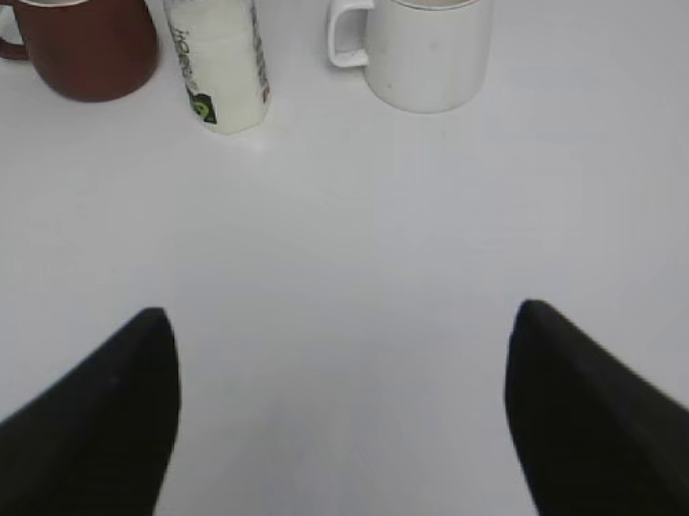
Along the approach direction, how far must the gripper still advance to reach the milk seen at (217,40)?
roughly 31.4 centimetres
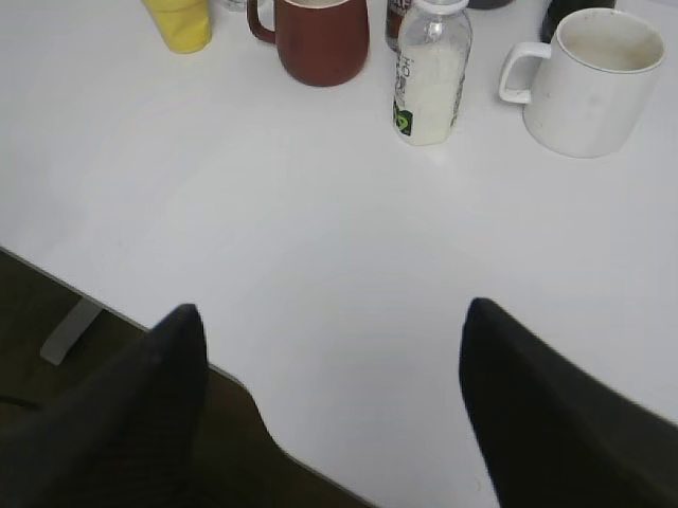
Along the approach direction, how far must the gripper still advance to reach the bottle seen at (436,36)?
roughly 30.4 centimetres
